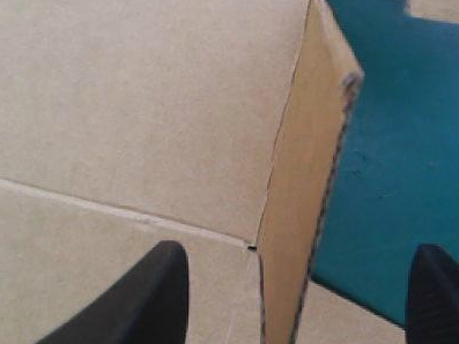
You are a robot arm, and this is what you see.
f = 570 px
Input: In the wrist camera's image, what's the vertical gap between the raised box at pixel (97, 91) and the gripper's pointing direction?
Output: 16 mm up
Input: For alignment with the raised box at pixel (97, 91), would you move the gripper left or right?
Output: left
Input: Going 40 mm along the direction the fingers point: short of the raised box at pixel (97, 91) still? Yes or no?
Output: yes
